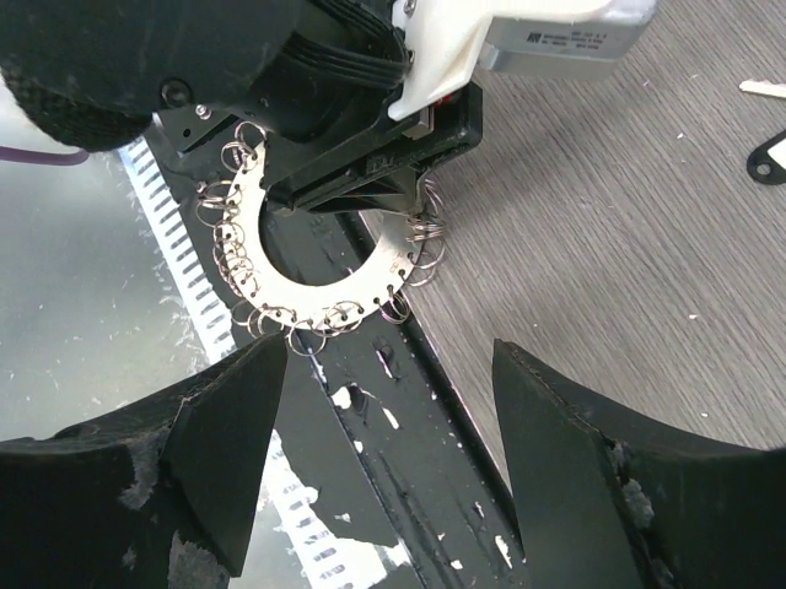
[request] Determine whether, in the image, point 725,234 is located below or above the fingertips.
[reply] Above
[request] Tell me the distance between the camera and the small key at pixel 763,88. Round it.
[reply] 0.24 meters
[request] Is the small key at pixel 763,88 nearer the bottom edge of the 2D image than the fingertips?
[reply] No
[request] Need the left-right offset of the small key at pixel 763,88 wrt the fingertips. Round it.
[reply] Right 0.19 meters
